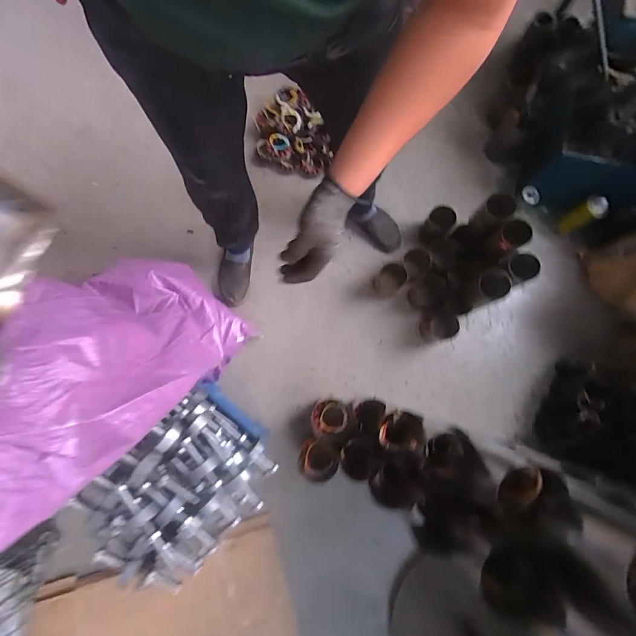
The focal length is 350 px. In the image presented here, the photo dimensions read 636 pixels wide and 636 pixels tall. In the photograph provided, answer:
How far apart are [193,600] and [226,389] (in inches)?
24.97

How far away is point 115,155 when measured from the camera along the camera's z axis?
133.4cm

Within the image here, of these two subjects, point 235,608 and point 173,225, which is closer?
point 235,608

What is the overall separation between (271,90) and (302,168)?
0.291 metres

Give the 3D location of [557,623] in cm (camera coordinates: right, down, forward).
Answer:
(34.5, 43.9, 50.7)

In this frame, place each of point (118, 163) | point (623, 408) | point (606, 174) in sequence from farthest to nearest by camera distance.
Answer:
point (118, 163)
point (606, 174)
point (623, 408)

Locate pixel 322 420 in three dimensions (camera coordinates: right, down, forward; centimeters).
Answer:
(1.4, 32.4, 111.6)

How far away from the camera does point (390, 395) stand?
1.183 meters

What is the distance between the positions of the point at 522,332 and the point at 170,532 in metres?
1.201

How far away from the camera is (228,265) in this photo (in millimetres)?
1251

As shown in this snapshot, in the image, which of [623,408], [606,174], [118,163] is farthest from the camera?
[118,163]

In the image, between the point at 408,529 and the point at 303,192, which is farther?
the point at 303,192

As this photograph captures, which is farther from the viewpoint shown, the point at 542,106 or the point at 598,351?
the point at 542,106

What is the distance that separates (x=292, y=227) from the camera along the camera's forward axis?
125.4 centimetres

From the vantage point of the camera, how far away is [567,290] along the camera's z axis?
1205mm

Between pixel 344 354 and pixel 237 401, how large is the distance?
39.3cm

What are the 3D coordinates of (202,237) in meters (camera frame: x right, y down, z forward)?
(-0.417, -0.290, 1.276)

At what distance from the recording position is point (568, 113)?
1.111 meters

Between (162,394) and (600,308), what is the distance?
127.0 cm

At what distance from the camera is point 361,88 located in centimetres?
67.0

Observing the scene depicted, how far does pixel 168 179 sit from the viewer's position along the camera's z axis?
1323mm

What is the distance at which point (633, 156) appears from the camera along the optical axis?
104.1 centimetres

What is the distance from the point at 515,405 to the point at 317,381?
692mm
